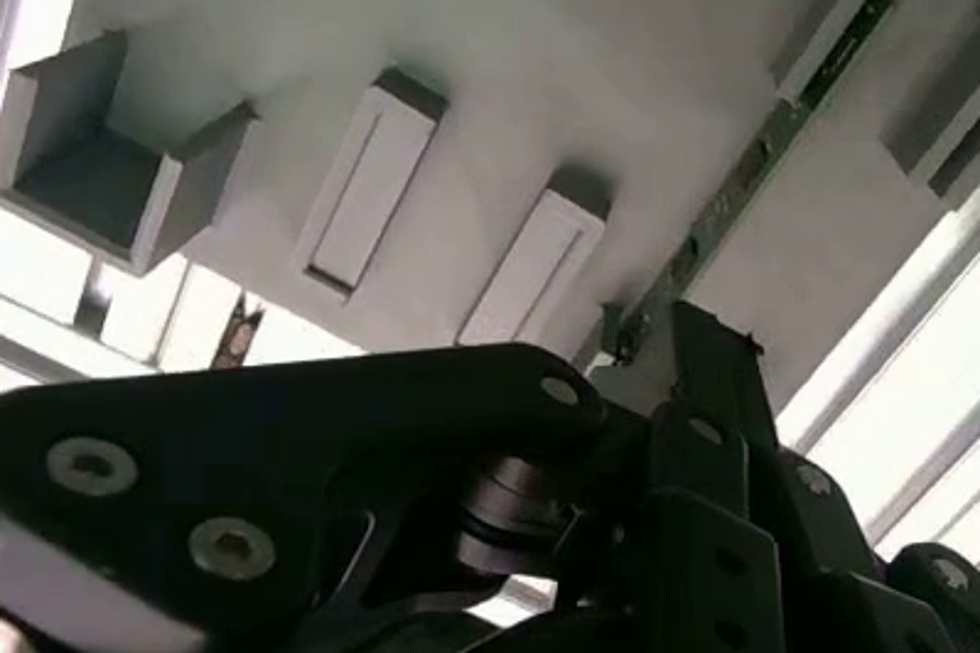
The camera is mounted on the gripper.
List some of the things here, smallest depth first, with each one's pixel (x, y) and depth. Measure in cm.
1. gray rectangular slot holder: [394, 123]; 23.0 cm
2. gray rectangular slot holder: [563, 229]; 24.3 cm

